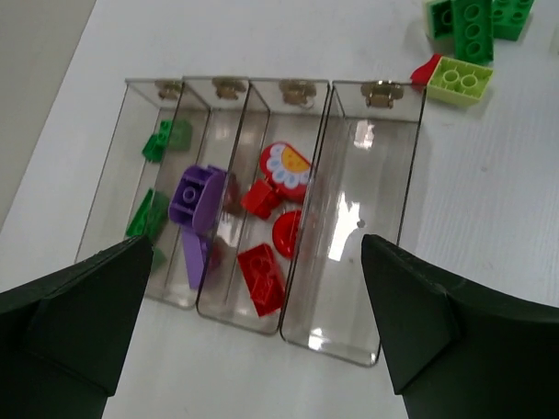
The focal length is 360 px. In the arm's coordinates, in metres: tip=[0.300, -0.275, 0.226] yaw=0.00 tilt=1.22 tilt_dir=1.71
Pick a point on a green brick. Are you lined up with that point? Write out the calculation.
Green brick: at (510, 12)
Going straight down, the gripper lands at: (341, 283)
Error right in the image ~ 0.176 m
Error up in the image ~ 0.234 m
Image right, in the arm's axes = (cos(yaw), sin(yaw)) = (cos(0.00), sin(0.00)) = (1.000, 0.000)
Image up, in the arm's axes = (-sin(yaw), cos(yaw)) = (0.000, 1.000)
Move = error right * image right + error up * image up = 0.176 * (1.000, 0.000) + 0.234 * (0.000, 1.000) = (0.176, 0.234) m
New position = tip + move = (0.300, -0.275) + (0.176, 0.234) = (0.476, -0.041) m
Distance to move = sqrt(0.176**2 + 0.234**2) = 0.293 m
Lined up (within 0.02 m)? 0.293 >= 0.02, so no
